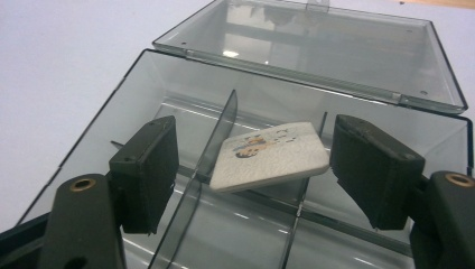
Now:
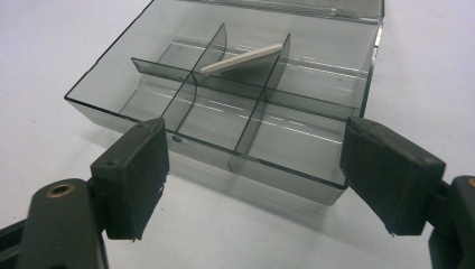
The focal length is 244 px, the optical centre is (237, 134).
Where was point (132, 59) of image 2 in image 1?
[113, 143]
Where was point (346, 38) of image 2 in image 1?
[407, 126]
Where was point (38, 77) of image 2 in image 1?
out of view
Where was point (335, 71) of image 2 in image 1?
hidden
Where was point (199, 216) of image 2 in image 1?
out of view
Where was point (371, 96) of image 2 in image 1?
hidden
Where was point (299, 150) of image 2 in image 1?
out of view
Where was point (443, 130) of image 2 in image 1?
out of view
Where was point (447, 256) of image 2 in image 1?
on the gripper
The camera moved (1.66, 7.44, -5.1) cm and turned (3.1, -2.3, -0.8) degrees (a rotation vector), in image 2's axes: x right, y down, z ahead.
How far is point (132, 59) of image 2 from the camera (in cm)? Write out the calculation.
Match in image 1: (113, 143)
Lens distortion: small
With the camera's turn undone = (113, 143) rotated by (-3.1, 2.3, 0.8) degrees = (125, 154)
Parallax in y = 154 - 59 = 95 px
Pixels from centre = 154 - 134 = 20 px
Depth = (focal length × move down - pixels from centre × move ahead) / parallax = (244 × 7.44 - 20 × (-5.1)) / 95 = (1815.36 - (-102)) / 95 = 1917.36 / 95 = 20.2 cm
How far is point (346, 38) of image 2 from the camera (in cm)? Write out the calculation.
Match in image 1: (407, 126)
Lens distortion: small
With the camera's turn undone = (407, 126) rotated by (-3.1, 2.3, 0.8) degrees = (422, 142)
Parallax in y = 142 - 38 = 104 px
Pixels from centre = 142 - 134 = 8 px
Depth = (focal length × move down - pixels from centre × move ahead) / parallax = (244 × 7.44 - 8 × (-5.1)) / 104 = (1815.36 - (-40.8)) / 104 = 1856.16 / 104 = 17.8 cm
